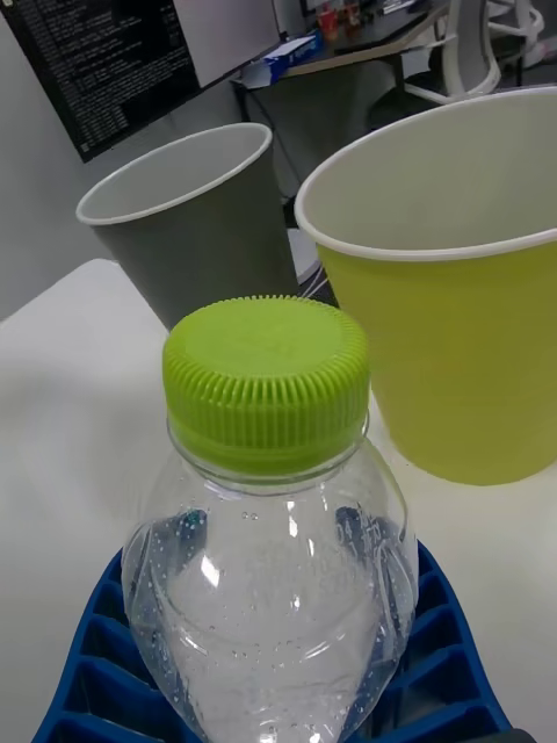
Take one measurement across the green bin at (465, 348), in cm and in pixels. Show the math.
True size ≈ 28.2 cm
Opposite edges: (425, 113), (425, 470)
Size in pixels = 470 - 113 = 357 px
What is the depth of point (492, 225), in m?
0.374
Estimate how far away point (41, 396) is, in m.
0.669
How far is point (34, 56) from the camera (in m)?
1.362
